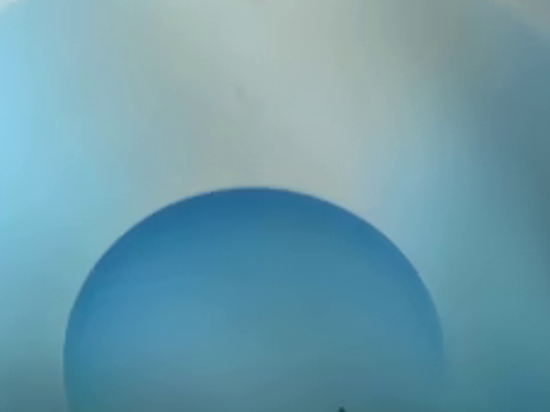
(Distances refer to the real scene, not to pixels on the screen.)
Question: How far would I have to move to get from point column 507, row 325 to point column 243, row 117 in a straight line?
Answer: 0.034 m

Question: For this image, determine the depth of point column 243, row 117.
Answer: 0.073 m

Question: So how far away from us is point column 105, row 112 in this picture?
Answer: 0.072 m

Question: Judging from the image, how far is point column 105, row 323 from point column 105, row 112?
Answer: 0.021 m

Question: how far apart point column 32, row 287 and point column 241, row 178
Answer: 0.023 m

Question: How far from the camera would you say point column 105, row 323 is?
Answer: 0.078 m

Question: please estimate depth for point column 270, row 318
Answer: 0.079 m

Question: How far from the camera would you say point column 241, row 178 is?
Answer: 0.075 m

